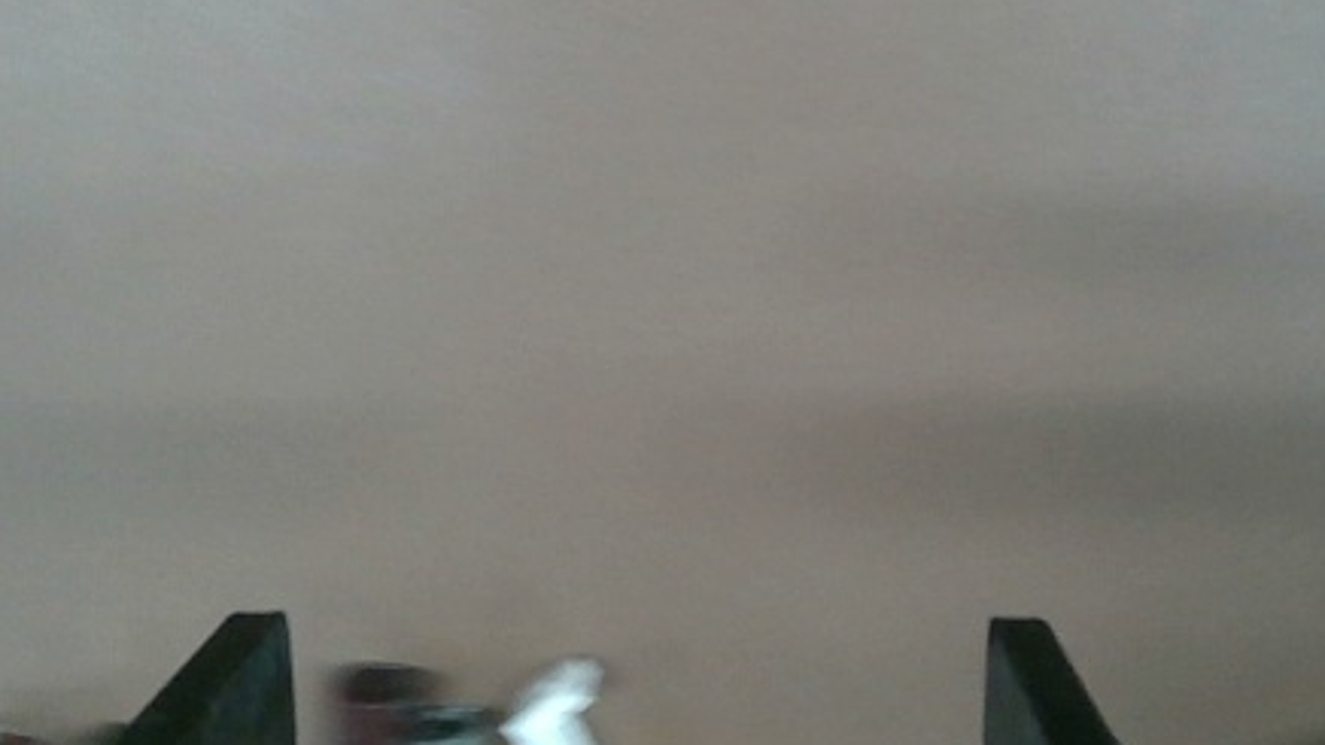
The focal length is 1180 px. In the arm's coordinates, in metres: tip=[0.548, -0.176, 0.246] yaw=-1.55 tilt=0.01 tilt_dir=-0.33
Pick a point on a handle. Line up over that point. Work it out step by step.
Handle: pixel (551, 734)
Spot straight below the gripper: (680, 360)
Gap right in the image ≈ -0.047 m
Gap up in the image ≈ -0.127 m
Image right, in the arm's axes = (cos(yaw), sin(yaw)) = (cos(-1.55), sin(-1.55)) = (0.021, -1.000)
Image up, in the arm's axes = (-sin(yaw), cos(yaw)) = (1.000, 0.021)
Move = gap right * image right + gap up * image up = -0.047 * (0.021, -1.000) + (-0.127) * (1.000, 0.021) = (-0.128, 0.044) m
Target = tip + move = (0.548, -0.176) + (-0.128, 0.044) = (0.420, -0.132) m
Distance to move = sqrt((-0.128)^2 + 0.044^2) = 0.135 m
Already lined up (within 0.02 m)? 0.135 >= 0.02, so no
